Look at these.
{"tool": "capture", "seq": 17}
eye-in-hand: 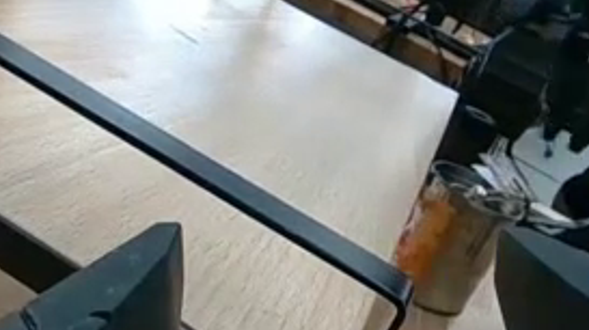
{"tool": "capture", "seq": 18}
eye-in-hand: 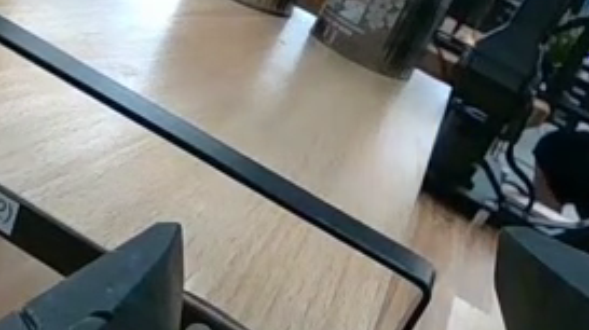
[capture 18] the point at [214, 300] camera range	15.9 centimeters.
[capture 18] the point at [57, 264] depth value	16.4 centimeters.
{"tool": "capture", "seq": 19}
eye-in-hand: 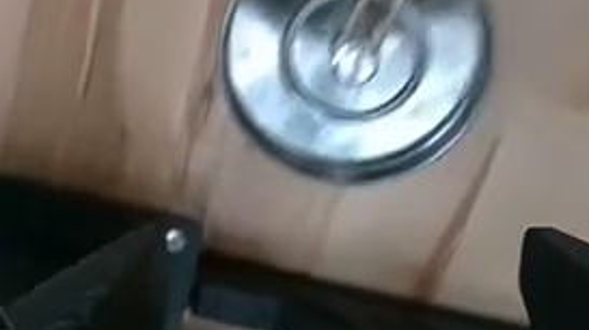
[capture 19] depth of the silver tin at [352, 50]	20.0 centimeters.
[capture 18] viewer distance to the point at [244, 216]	20.0 centimeters.
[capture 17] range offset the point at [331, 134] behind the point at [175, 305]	21.2 centimeters.
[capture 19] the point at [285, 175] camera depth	31.4 centimeters.
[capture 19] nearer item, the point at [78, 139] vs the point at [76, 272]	The point at [76, 272].
